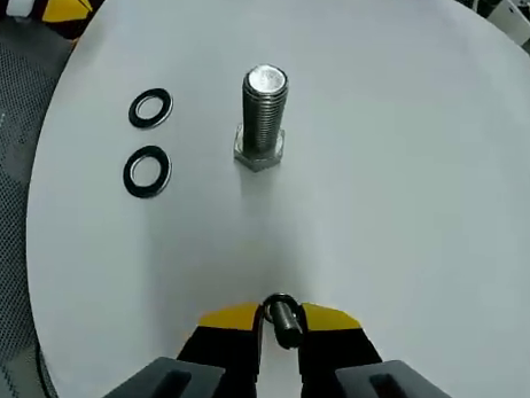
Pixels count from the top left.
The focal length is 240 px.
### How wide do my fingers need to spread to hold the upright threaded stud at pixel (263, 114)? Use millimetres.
18 mm

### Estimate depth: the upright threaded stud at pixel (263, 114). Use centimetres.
10 cm

